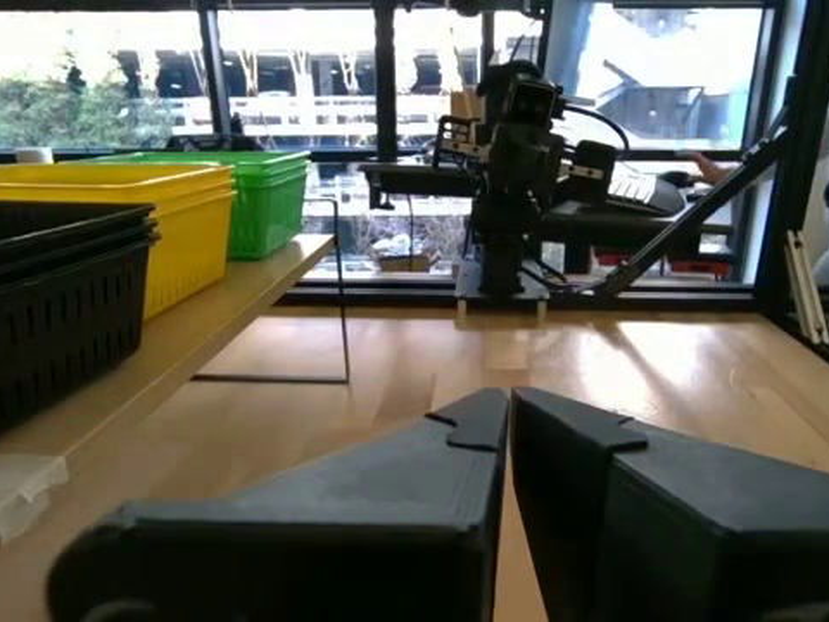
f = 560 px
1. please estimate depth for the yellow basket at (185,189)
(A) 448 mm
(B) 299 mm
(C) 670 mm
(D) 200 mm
(B)
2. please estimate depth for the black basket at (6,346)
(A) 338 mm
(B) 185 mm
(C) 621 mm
(B)
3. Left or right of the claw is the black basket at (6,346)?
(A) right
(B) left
(B)
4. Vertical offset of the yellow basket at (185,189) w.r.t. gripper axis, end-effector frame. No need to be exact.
17 mm up
